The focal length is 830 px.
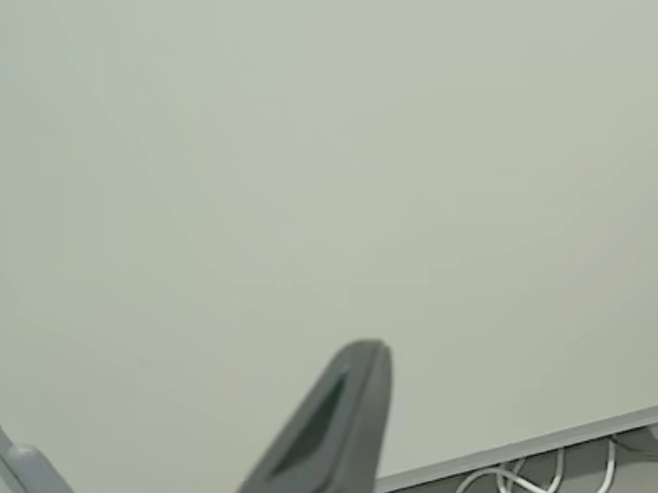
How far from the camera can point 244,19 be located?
0.740 metres

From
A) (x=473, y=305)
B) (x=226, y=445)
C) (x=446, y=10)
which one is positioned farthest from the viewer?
(x=226, y=445)

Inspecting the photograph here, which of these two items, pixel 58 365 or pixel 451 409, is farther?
pixel 58 365

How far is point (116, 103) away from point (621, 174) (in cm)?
44.6

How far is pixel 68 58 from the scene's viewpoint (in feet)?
2.624

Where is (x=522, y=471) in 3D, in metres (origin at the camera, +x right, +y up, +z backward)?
(0.217, -0.263, -0.923)

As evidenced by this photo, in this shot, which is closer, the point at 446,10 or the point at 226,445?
the point at 446,10

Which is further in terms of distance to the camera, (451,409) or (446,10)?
(451,409)

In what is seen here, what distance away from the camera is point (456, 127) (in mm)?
726

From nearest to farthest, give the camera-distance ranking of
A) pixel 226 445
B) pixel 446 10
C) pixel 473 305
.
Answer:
1. pixel 446 10
2. pixel 473 305
3. pixel 226 445

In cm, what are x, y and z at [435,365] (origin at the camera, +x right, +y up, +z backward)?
(10.3, -12.1, -83.3)

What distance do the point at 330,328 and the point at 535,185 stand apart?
0.255 metres

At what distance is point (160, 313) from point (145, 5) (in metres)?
0.296

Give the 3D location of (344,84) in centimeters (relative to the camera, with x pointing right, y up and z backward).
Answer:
(1.4, 13.7, -74.0)

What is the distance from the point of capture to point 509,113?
0.708 m

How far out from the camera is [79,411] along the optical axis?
97.4cm

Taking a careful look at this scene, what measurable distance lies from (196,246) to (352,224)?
155 mm

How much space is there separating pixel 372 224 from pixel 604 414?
0.306m

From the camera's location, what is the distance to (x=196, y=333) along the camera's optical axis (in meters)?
0.890

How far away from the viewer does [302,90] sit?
0.752 m

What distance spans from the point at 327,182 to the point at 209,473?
387 millimetres

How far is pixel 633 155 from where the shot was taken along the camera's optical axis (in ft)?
2.264

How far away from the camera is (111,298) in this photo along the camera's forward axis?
89.8cm
